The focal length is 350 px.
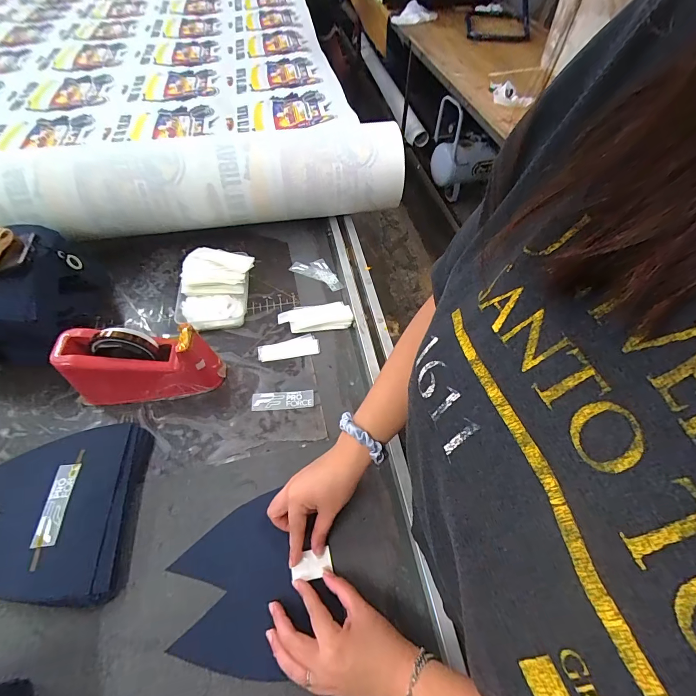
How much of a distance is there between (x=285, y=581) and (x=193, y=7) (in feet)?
6.91

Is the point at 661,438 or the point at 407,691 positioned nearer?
the point at 661,438

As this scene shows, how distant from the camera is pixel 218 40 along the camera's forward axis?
4.575 ft

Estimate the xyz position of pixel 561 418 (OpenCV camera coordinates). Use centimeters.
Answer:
(10.1, 3.4, 16.8)

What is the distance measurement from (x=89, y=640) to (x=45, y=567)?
9.5 cm

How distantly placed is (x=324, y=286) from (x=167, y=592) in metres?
0.53

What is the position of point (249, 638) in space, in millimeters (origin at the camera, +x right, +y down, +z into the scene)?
(-109, 321, 392)

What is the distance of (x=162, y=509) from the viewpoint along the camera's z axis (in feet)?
1.51

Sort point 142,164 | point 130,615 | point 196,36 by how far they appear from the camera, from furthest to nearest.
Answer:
point 196,36, point 142,164, point 130,615

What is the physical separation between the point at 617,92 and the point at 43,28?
2.05 m

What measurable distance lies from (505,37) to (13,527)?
8.867ft

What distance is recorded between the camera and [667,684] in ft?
0.39

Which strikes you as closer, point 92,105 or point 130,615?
point 130,615

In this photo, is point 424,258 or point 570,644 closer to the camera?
point 570,644

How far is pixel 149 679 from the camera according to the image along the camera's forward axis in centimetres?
37.2

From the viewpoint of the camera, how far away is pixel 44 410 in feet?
1.77

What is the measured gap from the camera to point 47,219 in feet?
2.06

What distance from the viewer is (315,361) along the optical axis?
600mm

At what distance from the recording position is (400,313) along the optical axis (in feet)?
5.82

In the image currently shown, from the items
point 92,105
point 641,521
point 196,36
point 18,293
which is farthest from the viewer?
point 196,36

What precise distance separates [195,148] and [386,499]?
2.178 feet

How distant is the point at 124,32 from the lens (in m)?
1.29

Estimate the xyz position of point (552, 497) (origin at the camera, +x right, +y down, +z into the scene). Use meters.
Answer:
(0.094, 0.069, 0.163)
